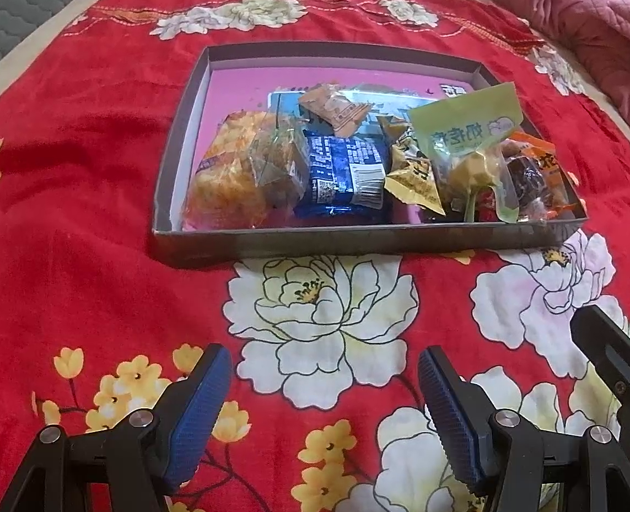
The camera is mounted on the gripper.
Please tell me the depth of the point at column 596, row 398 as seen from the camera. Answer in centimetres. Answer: 15.5 centimetres.
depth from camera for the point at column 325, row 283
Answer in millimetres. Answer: 192 millimetres.
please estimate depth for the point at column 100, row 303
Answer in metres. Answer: 0.161 metres.
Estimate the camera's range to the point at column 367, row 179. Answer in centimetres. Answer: 20.1 centimetres.
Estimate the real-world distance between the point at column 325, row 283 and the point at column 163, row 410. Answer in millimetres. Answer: 126 millimetres.
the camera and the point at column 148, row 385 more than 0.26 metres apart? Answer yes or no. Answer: No.
